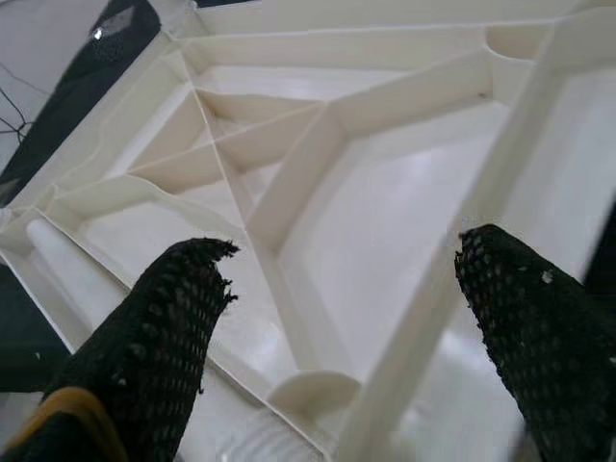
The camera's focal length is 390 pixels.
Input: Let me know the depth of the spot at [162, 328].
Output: About 67 mm.
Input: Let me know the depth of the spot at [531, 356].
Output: About 70 mm.
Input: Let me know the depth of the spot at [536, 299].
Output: About 70 mm.
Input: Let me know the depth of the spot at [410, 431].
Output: About 114 mm.
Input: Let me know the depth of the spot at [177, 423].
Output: About 68 mm.
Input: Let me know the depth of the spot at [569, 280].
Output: About 68 mm.
